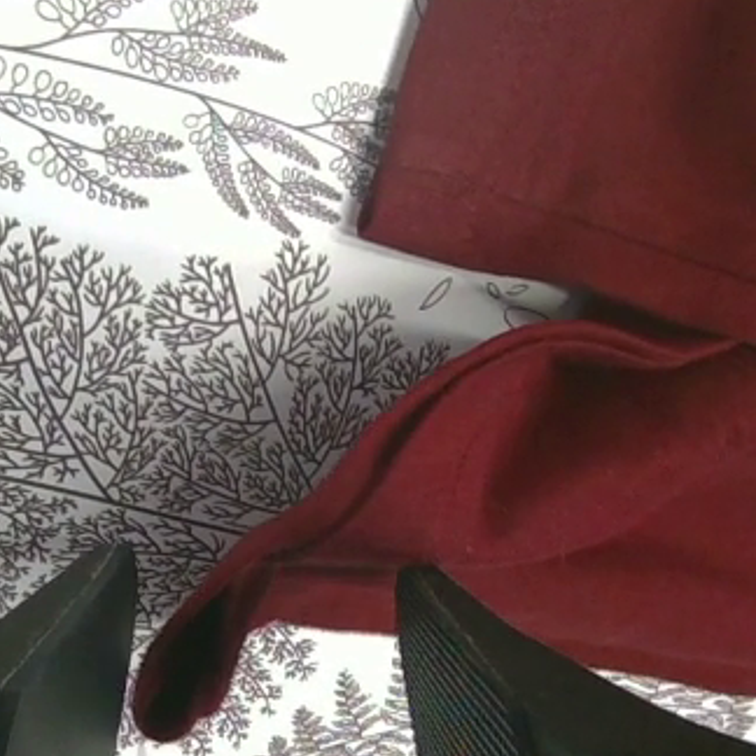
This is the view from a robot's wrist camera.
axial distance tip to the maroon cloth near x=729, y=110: 6 cm.
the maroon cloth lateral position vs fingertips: Right: 8 cm.
